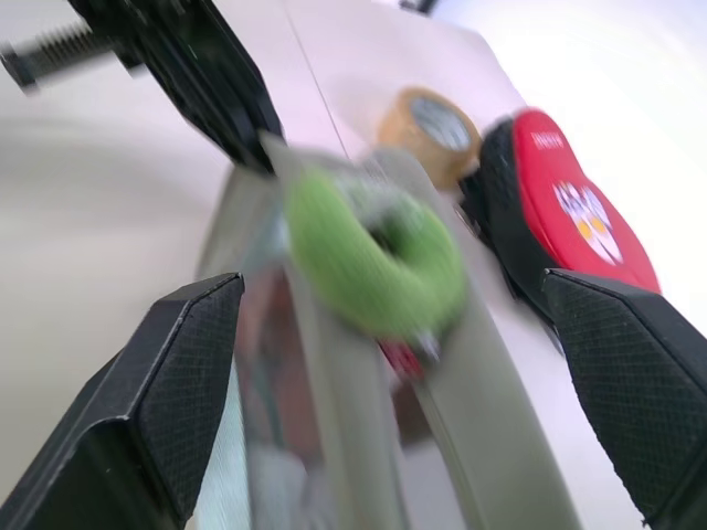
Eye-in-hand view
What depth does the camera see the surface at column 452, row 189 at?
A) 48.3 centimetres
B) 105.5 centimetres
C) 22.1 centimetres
A

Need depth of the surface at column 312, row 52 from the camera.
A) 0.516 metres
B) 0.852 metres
A

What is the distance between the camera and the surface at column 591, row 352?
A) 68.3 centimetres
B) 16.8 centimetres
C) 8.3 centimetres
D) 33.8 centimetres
C

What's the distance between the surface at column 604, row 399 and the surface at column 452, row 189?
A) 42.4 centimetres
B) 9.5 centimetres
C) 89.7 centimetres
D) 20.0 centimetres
A

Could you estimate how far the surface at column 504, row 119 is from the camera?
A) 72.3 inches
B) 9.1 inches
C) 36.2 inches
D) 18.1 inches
D

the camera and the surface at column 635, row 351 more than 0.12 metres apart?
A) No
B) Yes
A

